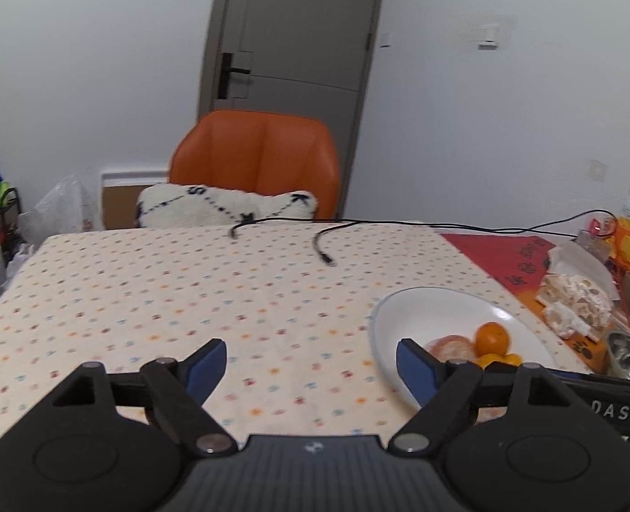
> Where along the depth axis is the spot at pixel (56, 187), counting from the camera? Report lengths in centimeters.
Close to 117.9 centimeters.
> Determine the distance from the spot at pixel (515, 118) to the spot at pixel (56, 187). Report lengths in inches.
About 73.3 inches apart.
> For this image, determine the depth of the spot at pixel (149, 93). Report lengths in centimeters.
The spot at pixel (149, 93) sits about 135.1 centimeters away.
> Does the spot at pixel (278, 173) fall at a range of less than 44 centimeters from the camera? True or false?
False.
